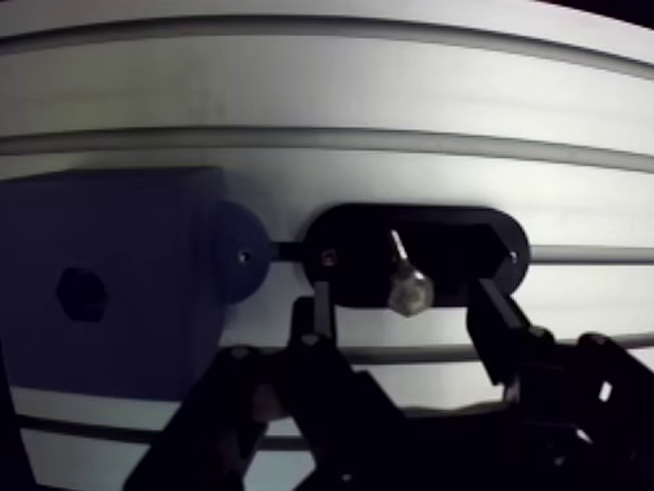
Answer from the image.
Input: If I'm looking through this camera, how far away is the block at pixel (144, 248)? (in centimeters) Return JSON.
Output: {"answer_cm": 14.7}
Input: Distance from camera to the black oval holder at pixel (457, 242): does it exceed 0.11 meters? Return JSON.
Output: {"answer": true}
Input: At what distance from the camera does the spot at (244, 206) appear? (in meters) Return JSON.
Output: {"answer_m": 0.215}
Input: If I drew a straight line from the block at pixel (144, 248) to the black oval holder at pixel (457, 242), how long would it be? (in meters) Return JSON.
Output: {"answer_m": 0.131}
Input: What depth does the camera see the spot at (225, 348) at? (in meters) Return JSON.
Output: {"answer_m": 0.229}
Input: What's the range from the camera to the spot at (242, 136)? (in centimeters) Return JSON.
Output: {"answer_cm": 21.5}
